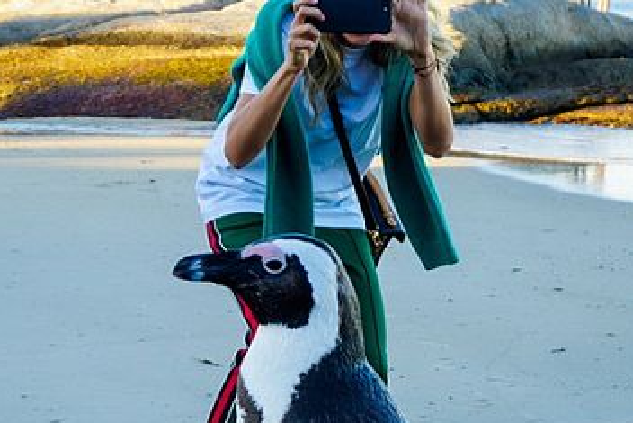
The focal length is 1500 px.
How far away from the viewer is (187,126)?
66.8 feet

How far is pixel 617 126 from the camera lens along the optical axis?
2176 cm

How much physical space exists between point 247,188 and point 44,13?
27924 millimetres

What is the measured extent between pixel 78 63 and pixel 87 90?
1880 millimetres

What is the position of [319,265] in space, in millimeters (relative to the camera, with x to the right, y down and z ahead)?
(5, 101, 2789)

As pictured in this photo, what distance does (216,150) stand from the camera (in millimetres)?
3946

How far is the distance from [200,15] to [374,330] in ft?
83.6

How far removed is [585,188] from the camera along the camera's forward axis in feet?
45.2

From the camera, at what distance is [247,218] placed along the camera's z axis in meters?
3.93

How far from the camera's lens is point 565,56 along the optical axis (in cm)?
2844

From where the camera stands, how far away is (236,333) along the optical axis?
286 inches

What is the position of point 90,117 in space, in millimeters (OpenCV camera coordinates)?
(-3283, -1352, 22008)

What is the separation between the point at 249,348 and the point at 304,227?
0.76 metres

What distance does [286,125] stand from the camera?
12.0 feet

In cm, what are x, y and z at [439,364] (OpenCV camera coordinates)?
(58, 71, 696)

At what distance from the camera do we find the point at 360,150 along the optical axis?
3.87 m
